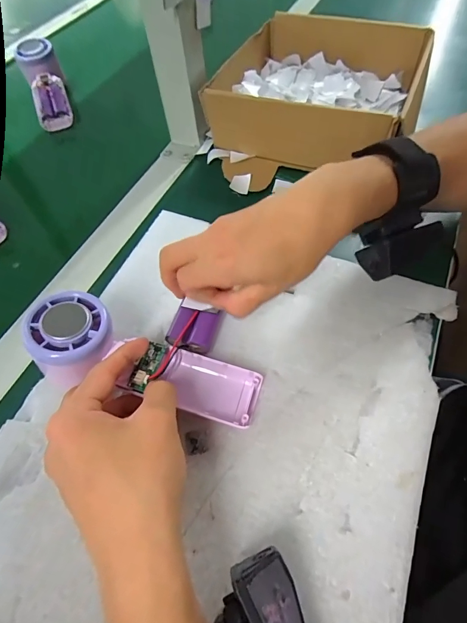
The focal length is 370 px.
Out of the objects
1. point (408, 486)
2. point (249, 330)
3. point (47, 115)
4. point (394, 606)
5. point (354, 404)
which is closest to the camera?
point (394, 606)

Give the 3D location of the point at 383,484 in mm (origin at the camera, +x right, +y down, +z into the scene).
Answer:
(94, 108, 234)

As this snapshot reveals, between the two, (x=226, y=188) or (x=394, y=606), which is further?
(x=226, y=188)

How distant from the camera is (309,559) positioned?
21.6 cm

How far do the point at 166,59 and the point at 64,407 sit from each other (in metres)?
0.37

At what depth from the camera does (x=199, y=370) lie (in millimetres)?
280

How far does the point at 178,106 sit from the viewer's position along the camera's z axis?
1.419 ft

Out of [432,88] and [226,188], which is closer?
[226,188]

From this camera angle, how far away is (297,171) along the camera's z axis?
1.393ft

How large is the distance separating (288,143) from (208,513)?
35.6 cm

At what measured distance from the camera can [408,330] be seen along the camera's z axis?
0.971 feet

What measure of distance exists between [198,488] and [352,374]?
0.442 feet

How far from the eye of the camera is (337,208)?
0.811 ft

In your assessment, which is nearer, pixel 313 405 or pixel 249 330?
pixel 313 405

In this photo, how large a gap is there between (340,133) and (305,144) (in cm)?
3.8

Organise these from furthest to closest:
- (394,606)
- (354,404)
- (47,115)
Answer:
(47,115), (354,404), (394,606)

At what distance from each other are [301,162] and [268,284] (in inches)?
8.74

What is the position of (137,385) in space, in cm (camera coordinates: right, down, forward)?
(-6.7, 5.1, 25.8)

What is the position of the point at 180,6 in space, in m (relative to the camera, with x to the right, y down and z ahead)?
(-0.049, -0.286, 0.350)

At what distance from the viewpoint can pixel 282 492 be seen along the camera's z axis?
238 mm

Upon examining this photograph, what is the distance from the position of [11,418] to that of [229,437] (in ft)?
0.54

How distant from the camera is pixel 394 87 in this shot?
18.34 inches

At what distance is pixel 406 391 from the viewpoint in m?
0.27
